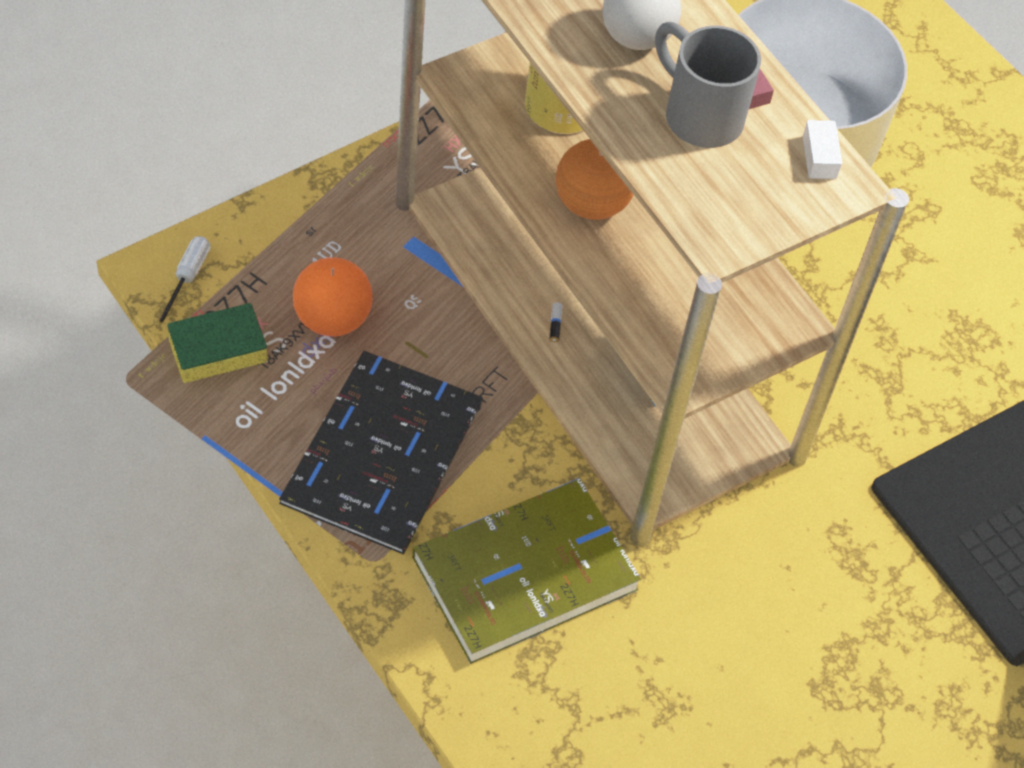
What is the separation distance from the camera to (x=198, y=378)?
1.93 meters

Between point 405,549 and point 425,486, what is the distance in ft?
0.23

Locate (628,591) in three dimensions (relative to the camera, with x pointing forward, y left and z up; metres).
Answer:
(1.831, -0.111, -0.197)

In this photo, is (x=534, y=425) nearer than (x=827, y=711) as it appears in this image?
No

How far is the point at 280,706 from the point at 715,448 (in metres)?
0.77

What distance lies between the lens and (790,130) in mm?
1623

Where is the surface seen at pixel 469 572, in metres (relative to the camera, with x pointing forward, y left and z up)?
(1.809, 0.040, -0.177)

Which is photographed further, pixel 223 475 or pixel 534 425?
pixel 223 475

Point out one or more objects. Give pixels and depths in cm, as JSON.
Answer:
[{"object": "sponge", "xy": [217, 342], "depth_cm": 192.0}]

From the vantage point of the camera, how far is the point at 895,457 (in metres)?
1.94

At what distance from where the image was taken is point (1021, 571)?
186.6cm

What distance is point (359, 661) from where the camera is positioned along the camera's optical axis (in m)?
2.45

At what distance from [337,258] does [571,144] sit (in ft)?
0.88

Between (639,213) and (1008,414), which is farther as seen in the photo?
(1008,414)

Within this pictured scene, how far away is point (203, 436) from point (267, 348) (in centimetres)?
12.1

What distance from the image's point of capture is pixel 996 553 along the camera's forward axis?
6.153 ft

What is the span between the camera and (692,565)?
1856 mm

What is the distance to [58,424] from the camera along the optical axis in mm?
2606
